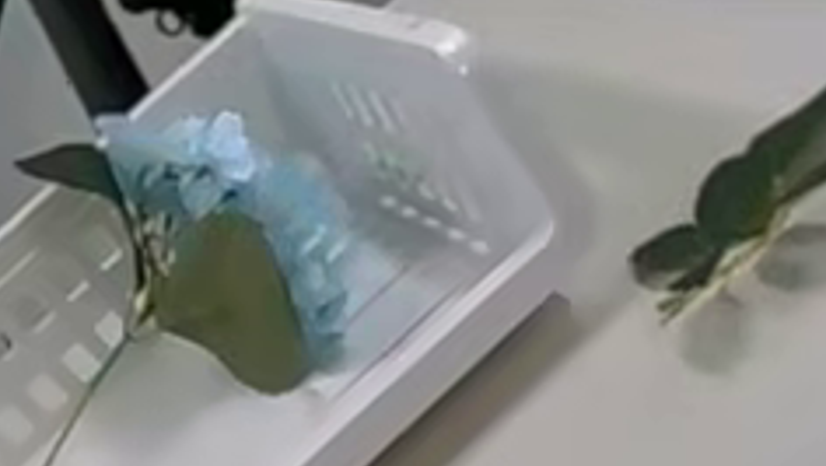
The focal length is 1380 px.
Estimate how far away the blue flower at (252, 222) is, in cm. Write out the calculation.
Real size ~ 15.5 cm
Endpoints: (107, 119), (349, 292)
Size in pixels = sqrt((349 - 107)**2 + (292 - 119)**2) = 297 px
Depth = focal length * real size / size in pixels = 1380 * 15.5 / 297 = 72.0 cm
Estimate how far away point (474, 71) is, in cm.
53.7
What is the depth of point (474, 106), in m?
0.55
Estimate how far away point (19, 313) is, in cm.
74.0
